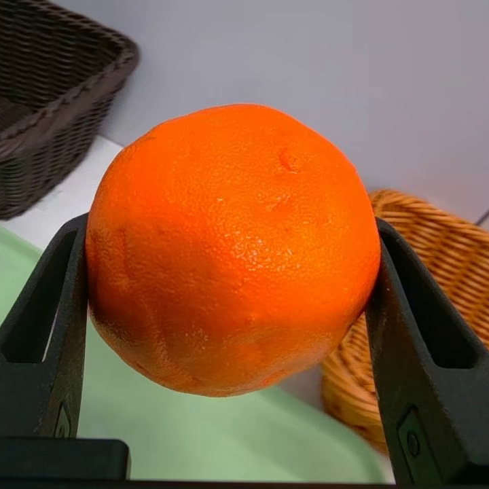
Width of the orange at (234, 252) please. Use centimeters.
Somewhere near 6.5 centimeters.
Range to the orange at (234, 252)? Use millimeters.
The camera is 80 millimeters from the orange at (234, 252).
